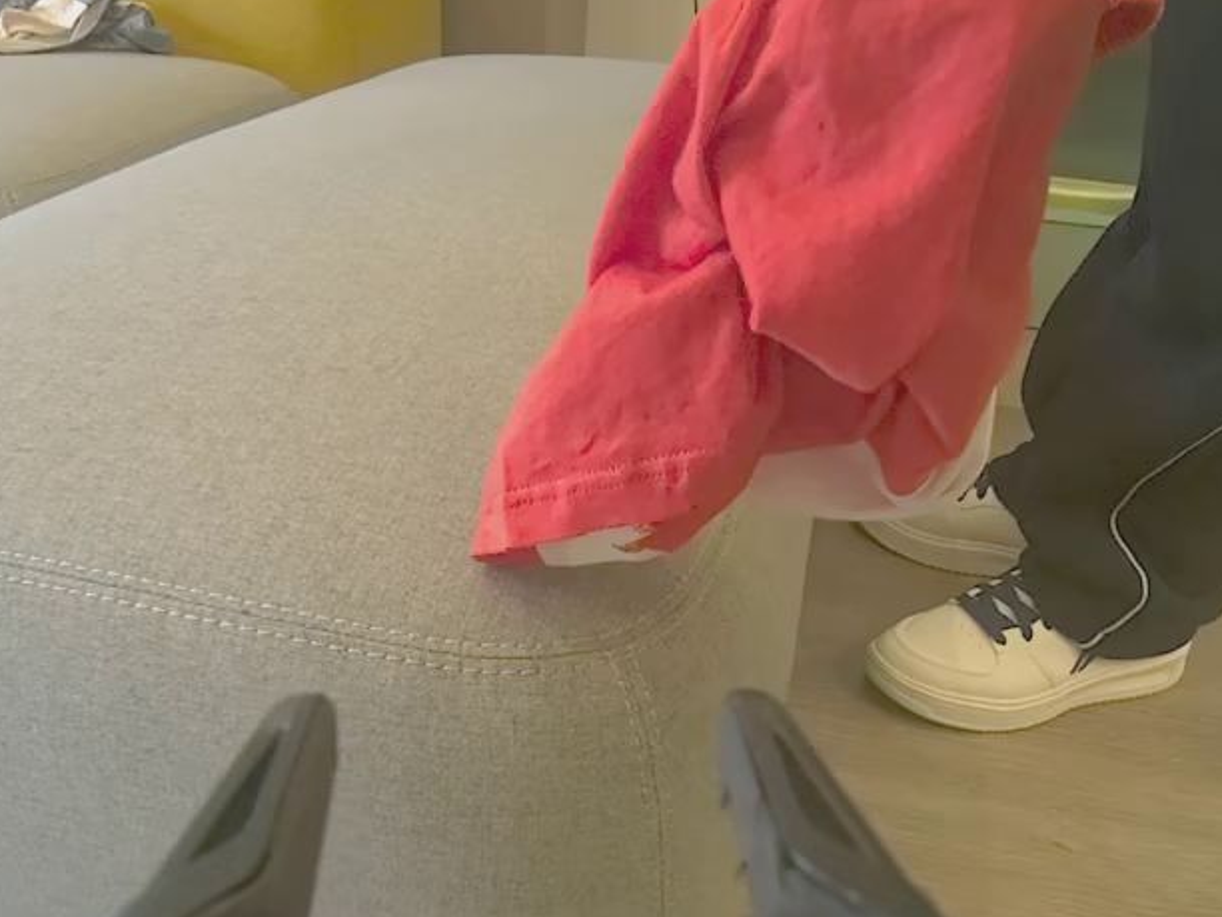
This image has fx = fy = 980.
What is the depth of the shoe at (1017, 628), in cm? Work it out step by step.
Real size ≈ 12.2 cm
Edge pixels: (1004, 577), (1043, 721)
Size in pixels = √((1043 − 1004)² + (721 − 577)²) = 149 px
Distance = focal length × real size / size in pixels = 980 × 12.2 / 149 = 80.2 cm
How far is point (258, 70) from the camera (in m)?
1.094
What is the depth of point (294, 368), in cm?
42.3
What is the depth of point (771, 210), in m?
0.215
